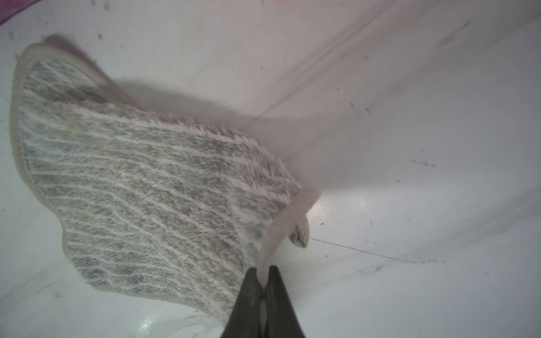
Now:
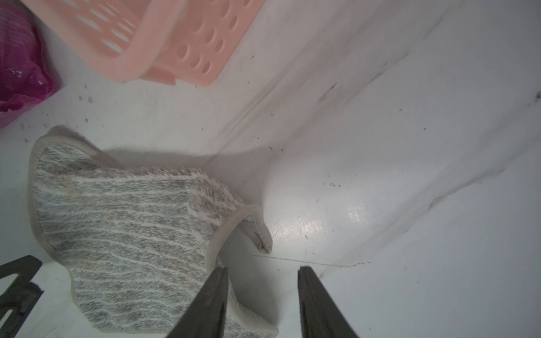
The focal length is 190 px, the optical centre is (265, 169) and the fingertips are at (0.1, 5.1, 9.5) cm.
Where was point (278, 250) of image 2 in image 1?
[331, 233]
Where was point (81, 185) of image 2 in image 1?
[86, 120]
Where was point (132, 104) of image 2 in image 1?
[167, 19]
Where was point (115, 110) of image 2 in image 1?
[141, 26]
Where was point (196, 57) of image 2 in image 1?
out of view
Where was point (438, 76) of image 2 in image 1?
out of view
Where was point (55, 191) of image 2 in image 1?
[50, 122]
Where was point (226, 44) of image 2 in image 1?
out of view
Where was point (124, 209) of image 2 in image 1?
[137, 161]
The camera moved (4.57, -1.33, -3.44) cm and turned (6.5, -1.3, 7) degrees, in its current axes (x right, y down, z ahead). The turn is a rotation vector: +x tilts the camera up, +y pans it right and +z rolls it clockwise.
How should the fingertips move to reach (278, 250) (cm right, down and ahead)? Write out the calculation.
In image 1: (331, 233)
Lens distortion: small
With the camera's turn undone = (331, 233) rotated by (-6.5, 1.3, -7) degrees = (348, 249)
Shift in x = 348 - 278 = 70 px
Pixels from centre = 348 - 265 = 83 px
Depth = (focal length * move right - pixels from centre * move ahead) / shift = (190 * 4.57 - 83 * (-3.44)) / 70 = (868.3 - (-285.52)) / 70 = 1153.82 / 70 = 16.5 cm
Right of the camera ≈ 1.1 cm
Down from the camera ≈ 6.5 cm
From the fingertips = (right, down, depth) - fingertips = (1.1, 6.5, 16.5) - (0.1, 5.1, 9.5) = (1.0, 1.4, 7.0) cm
Between the fingers? no
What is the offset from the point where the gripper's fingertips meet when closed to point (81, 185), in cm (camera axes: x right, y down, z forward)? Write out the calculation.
In image 1: (86, 120)
Lens distortion: small, but non-square pixels can throw off triangulation
Depth by eye ≈ 17.6 cm
Right of the camera = (x - centre x) * depth / focal length = (81 - 265) * 17.6 / 190 = -17.0 cm
Down from the camera = (y - centre y) * depth / focal length = (185 - 169) * 17.6 / 190 = 1.5 cm
From the fingertips = (right, down, depth) - fingertips = (-17.0, 1.5, 17.6) - (0.1, 5.1, 9.5) = (-17.1, -3.6, 8.1) cm
Between the fingers? no
